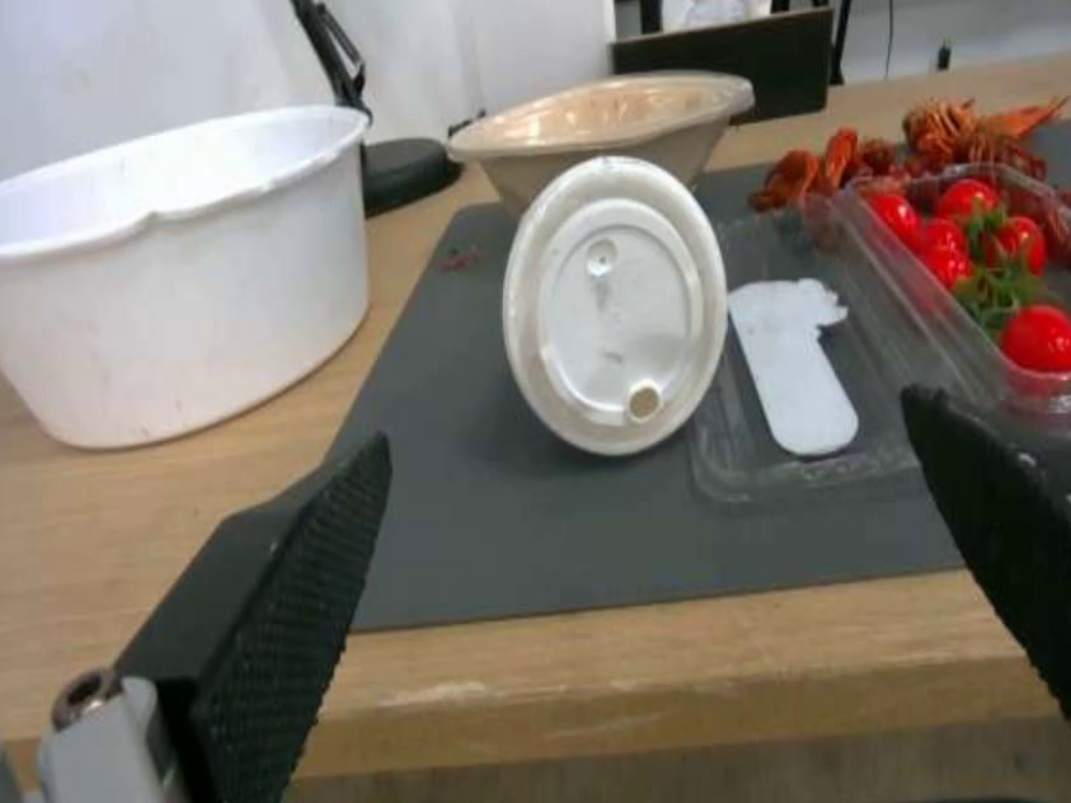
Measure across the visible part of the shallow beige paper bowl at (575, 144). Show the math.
Actual size ≈ 16.4 cm
Edges: (477, 161), (730, 118)
Size in the image = sqrt((730 - 477)^2 + (161 - 118)^2) = 257 px
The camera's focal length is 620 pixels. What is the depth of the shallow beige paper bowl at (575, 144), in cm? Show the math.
Depth = focal length * actual size / size in the image = 620 * 16.4 / 257 = 39.6 cm
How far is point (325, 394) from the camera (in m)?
0.35
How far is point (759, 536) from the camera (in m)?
0.22
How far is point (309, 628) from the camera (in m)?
0.09
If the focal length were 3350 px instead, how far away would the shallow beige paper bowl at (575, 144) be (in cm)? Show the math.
Depth = focal length * actual size / size in the image = 3350 * 16.4 / 257 = 213.8 cm
